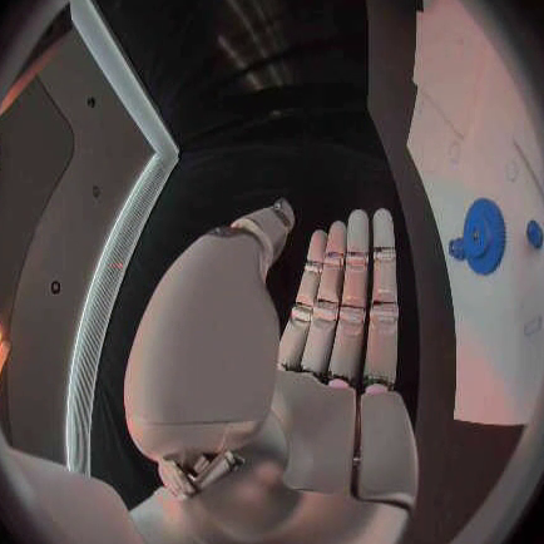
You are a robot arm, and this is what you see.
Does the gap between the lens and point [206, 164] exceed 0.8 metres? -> Yep.
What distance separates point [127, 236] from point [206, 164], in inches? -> ~39.1 inches
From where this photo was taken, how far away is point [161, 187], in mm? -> I'd estimate 1437 millimetres.
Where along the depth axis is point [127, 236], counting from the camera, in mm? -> I'd say 1288 millimetres.
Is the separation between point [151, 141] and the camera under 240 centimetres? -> Yep.
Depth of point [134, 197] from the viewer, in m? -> 1.262 metres.
